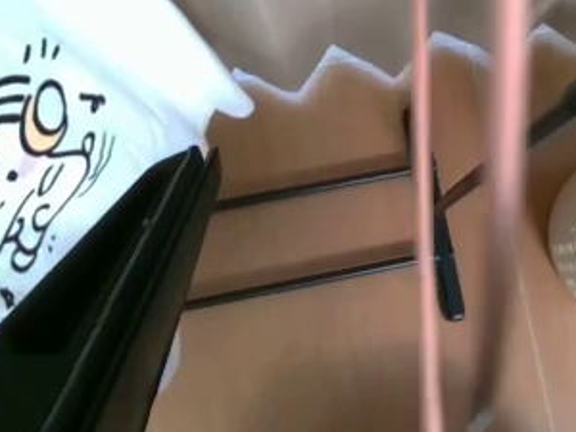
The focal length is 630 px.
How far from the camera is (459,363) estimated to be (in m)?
1.12

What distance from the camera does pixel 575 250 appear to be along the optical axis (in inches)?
36.96

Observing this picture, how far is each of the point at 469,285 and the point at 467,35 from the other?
47.0 cm

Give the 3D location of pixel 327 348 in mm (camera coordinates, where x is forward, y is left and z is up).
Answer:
(1143, -75, -237)

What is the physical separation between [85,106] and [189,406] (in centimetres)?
77.3

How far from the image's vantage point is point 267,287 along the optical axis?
3.778 feet

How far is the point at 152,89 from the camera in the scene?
0.60 meters

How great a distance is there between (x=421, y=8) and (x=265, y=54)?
241 millimetres

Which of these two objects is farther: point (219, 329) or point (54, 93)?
point (219, 329)

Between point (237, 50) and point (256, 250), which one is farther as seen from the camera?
point (256, 250)

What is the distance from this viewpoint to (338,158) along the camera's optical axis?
1186 millimetres

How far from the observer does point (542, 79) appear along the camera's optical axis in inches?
46.05

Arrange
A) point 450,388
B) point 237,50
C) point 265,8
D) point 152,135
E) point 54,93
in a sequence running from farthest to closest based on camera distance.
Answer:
point 450,388
point 237,50
point 265,8
point 152,135
point 54,93

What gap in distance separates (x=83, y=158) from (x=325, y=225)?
2.256 feet

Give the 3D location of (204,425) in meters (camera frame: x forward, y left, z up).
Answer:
(1.145, 0.138, -0.363)

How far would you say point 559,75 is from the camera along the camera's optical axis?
117.0 centimetres

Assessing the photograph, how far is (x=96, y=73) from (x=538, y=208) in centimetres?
90.1

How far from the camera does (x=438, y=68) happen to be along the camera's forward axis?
1.19 metres

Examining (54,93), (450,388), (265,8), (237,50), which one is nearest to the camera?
(54,93)

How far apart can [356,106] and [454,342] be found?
480 millimetres

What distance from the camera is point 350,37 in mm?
1068

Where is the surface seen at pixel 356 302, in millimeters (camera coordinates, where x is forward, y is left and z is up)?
(1149, -128, -156)

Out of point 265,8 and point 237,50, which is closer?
point 265,8
